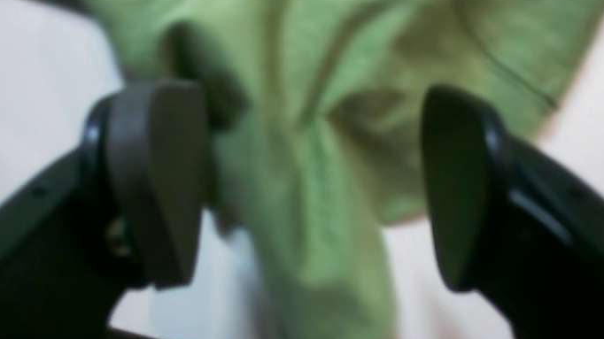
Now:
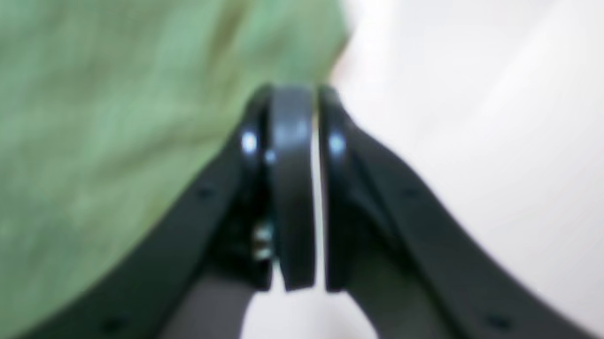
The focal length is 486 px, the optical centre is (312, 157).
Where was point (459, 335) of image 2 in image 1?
on the gripper
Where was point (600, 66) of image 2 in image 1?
out of view
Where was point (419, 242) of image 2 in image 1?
on the gripper
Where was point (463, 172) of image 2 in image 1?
out of view
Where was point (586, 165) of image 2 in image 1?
out of view
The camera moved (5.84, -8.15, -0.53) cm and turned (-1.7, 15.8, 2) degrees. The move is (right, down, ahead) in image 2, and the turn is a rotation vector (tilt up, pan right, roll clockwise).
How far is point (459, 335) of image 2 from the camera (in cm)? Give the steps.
Same point in image 1: it moves with the camera, so can't triangulate
Depth by eye ≈ 5.7 cm
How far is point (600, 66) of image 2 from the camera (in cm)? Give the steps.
Same point in image 1: out of view, so can't triangulate
Depth by eye ≈ 31.7 cm
